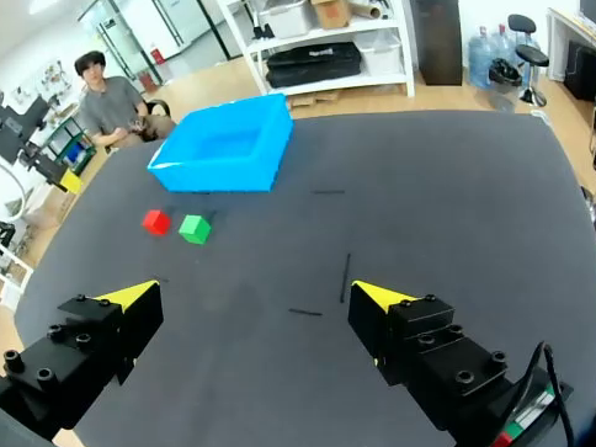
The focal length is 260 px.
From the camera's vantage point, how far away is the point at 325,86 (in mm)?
1647

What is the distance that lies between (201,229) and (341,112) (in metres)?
1.547

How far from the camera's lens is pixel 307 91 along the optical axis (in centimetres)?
170.6

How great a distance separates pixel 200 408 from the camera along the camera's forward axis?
8.75 inches

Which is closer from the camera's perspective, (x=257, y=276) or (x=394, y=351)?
(x=394, y=351)

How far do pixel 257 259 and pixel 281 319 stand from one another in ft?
0.284

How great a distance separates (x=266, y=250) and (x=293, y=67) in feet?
5.751

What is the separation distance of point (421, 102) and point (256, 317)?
171.9 cm

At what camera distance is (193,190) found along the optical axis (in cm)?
42.6

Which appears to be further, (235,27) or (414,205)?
(235,27)

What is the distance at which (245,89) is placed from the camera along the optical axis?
7.330ft

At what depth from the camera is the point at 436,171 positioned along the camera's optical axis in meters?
0.316

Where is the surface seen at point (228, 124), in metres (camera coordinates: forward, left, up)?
(0.476, 0.135, 0.194)

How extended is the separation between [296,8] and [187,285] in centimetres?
158.9

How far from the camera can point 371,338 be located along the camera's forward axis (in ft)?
0.307

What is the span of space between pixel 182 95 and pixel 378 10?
8.442ft

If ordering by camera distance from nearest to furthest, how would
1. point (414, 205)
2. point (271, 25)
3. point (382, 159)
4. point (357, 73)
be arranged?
point (414, 205)
point (382, 159)
point (271, 25)
point (357, 73)

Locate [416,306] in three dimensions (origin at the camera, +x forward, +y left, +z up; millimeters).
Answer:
(81, -42, -29)

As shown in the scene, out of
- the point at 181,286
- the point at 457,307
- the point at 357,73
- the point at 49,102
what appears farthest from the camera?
the point at 49,102

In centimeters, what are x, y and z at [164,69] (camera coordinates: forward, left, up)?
(327.6, 211.8, 248.0)

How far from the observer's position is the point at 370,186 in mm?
337

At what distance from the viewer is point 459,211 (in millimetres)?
276

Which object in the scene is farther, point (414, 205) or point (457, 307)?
point (414, 205)
